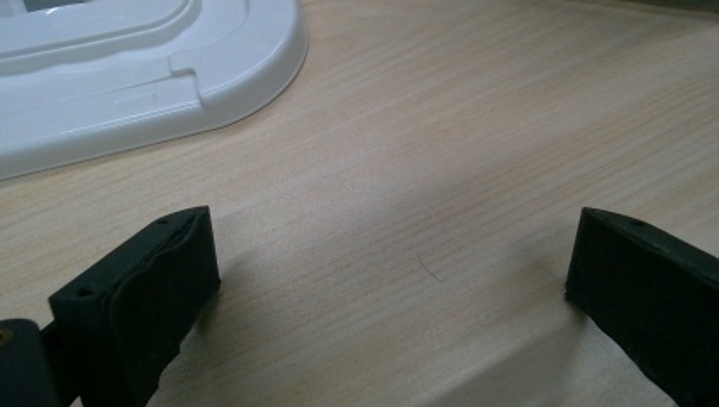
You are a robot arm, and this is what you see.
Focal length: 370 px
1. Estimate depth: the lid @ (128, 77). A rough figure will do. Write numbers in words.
five inches
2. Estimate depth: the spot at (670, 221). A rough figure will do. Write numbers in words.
four inches
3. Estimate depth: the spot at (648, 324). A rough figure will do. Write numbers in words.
three inches
